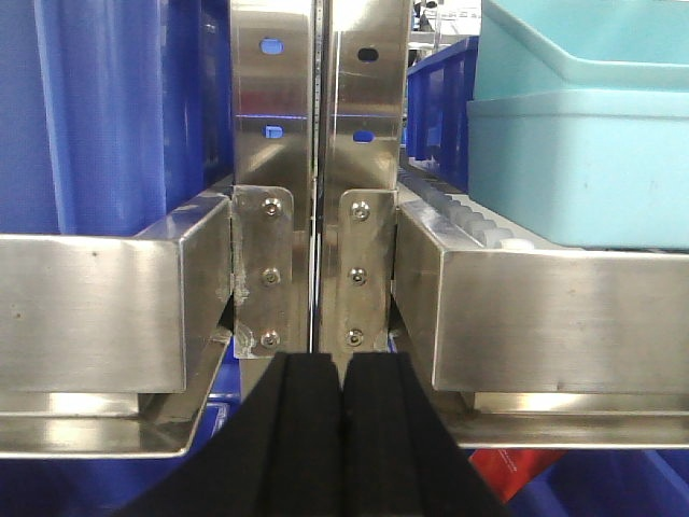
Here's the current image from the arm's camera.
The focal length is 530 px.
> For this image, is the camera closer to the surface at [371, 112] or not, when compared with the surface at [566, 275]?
No
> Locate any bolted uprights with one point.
[361, 162]
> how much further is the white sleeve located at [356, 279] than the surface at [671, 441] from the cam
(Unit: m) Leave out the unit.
Not in view
